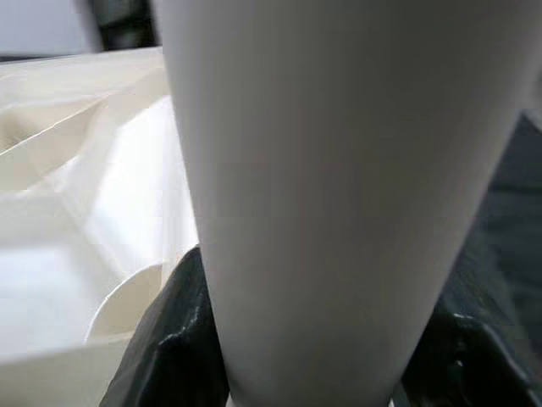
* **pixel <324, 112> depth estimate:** 4 cm
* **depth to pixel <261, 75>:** 4 cm
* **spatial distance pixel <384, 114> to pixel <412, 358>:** 5 cm
